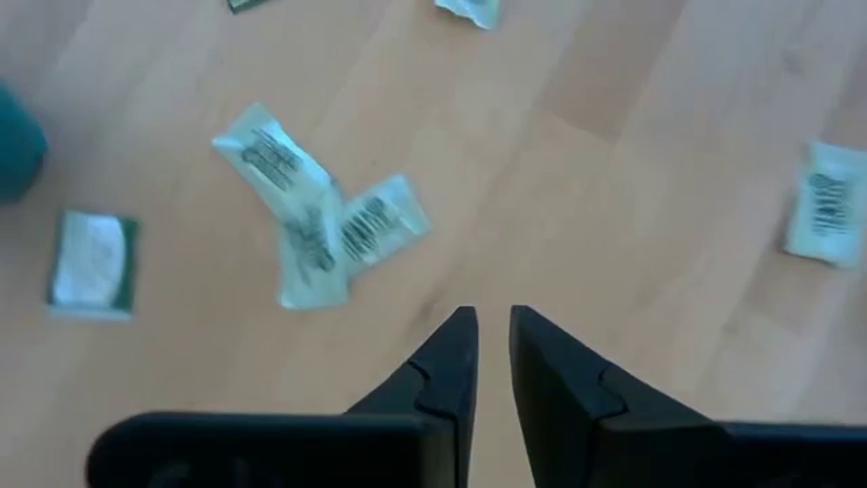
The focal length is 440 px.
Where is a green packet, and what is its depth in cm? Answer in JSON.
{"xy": [91, 286], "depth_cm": 22.1}
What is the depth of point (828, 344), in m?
0.221
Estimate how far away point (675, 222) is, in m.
0.226
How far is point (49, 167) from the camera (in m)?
0.228
